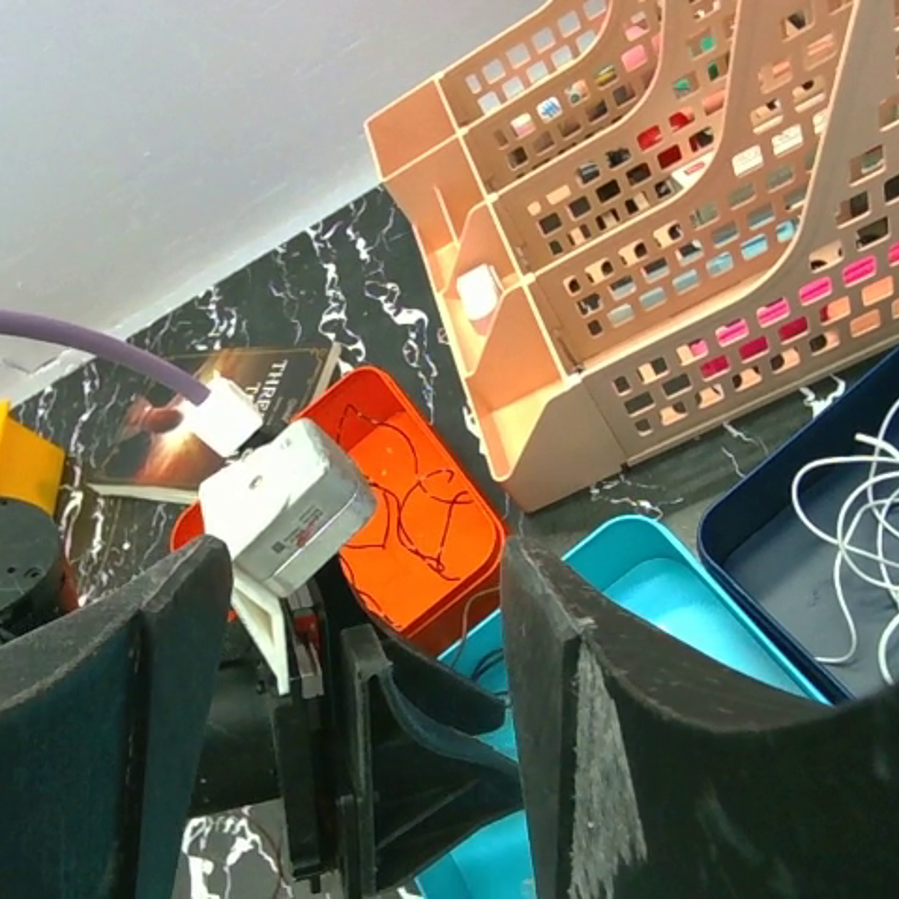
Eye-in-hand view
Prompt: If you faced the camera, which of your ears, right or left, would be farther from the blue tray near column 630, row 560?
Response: right

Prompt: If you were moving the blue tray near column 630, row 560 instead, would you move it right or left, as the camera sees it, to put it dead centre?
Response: left

